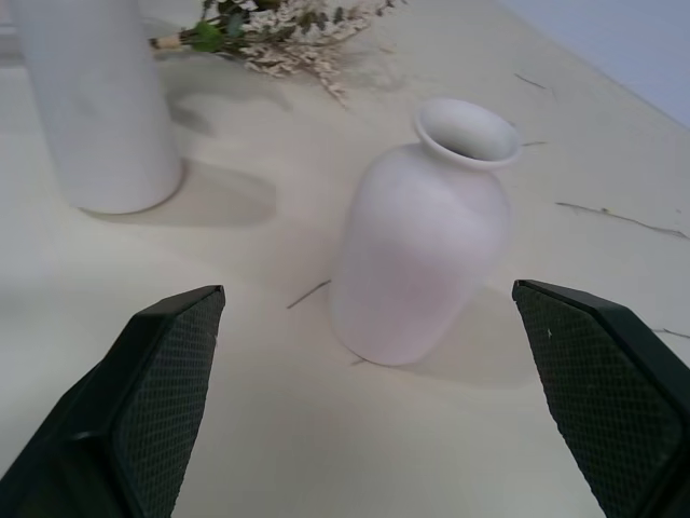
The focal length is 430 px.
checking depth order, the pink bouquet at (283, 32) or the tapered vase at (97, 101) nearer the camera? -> The tapered vase
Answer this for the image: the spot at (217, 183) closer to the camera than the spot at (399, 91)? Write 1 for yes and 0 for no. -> 1
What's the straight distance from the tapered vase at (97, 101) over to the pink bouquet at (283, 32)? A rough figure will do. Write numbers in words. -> Twenty-three centimetres
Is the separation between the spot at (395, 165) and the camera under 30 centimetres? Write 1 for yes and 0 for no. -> 1
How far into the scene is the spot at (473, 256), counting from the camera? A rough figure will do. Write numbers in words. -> Nineteen centimetres
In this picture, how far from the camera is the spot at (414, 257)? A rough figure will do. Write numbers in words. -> Nineteen centimetres
